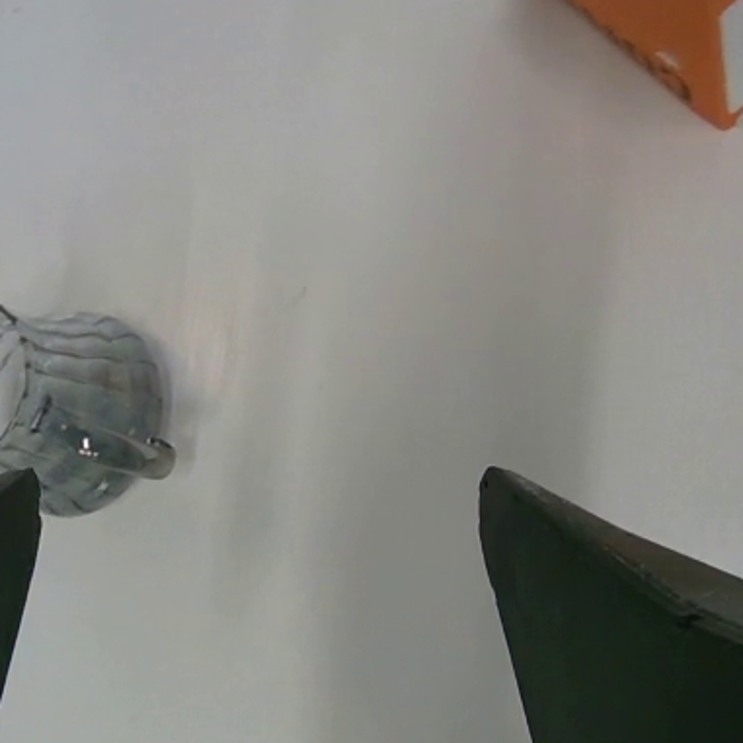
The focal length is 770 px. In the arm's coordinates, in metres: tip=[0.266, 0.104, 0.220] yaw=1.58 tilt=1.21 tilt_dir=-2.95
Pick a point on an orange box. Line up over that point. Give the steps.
Orange box: at (736, 14)
Going straight down, the gripper lands at: (464, 559)
Error right in the picture ~ 0.115 m
Error up in the picture ~ 0.157 m
Picture right, in the arm's axes = (cos(yaw), sin(yaw)) = (cos(1.58), sin(1.58)) = (-0.009, 1.000)
Picture up, in the arm's axes = (-sin(yaw), cos(yaw)) = (-1.000, -0.009)
Move = error right * picture right + error up * picture up = 0.115 * (-0.009, 1.000) + 0.157 * (-1.000, -0.009) = (-0.158, 0.114) m
Target = tip + move = (0.266, 0.104) + (-0.158, 0.114) = (0.108, 0.218) m
Distance to move = sqrt((-0.158)**2 + 0.114**2) = 0.195 m
Already lined up (within 0.02 m)? 0.195 >= 0.02, so no
